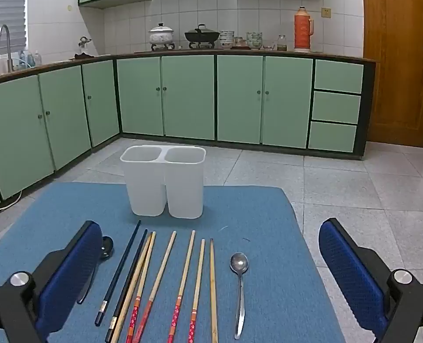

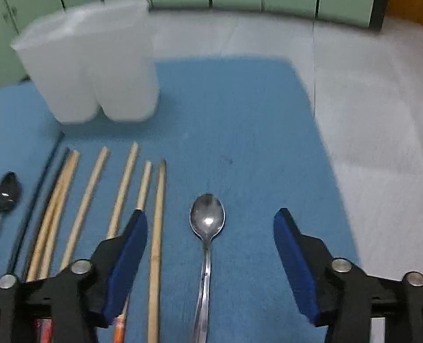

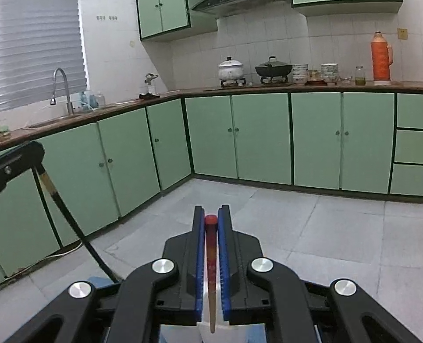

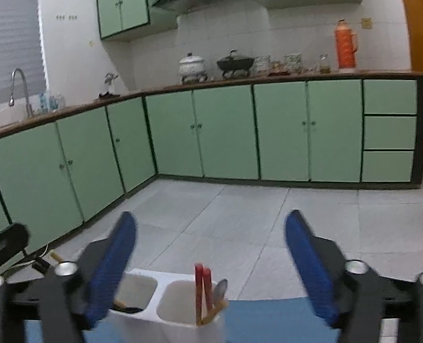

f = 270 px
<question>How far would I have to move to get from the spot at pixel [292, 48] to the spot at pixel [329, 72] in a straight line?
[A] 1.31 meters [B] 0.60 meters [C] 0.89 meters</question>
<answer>[B]</answer>
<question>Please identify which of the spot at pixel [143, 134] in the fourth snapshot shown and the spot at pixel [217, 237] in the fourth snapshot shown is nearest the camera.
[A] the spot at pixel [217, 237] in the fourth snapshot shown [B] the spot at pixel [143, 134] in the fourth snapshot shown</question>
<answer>[A]</answer>
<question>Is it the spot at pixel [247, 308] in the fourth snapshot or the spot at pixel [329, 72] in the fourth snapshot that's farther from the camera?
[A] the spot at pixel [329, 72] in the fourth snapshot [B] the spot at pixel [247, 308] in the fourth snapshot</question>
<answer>[A]</answer>
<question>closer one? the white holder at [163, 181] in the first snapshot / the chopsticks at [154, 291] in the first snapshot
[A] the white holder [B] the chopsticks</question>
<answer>[B]</answer>
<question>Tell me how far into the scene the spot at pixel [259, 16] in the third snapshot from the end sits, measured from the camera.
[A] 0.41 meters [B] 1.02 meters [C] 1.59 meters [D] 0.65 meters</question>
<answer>[C]</answer>
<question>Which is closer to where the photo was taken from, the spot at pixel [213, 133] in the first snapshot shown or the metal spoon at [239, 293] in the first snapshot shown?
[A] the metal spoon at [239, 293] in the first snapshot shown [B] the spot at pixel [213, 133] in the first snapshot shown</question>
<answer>[A]</answer>
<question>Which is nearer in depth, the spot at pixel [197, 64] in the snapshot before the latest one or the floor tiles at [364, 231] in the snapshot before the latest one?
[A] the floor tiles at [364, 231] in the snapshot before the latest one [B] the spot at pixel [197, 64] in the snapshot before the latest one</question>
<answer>[A]</answer>
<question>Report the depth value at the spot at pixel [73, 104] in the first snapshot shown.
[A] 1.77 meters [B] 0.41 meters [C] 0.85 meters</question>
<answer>[A]</answer>
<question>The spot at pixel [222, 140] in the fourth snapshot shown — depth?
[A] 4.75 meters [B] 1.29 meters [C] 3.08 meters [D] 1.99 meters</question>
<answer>[D]</answer>
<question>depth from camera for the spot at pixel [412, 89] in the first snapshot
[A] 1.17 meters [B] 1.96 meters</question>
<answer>[B]</answer>
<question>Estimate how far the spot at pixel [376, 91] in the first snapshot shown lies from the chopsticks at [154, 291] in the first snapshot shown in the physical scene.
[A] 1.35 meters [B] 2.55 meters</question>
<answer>[B]</answer>
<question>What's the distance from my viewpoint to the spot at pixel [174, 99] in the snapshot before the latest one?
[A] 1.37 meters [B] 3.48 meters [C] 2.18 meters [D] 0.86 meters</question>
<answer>[C]</answer>
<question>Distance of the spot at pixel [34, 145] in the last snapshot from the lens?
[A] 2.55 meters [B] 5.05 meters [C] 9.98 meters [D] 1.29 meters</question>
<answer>[D]</answer>
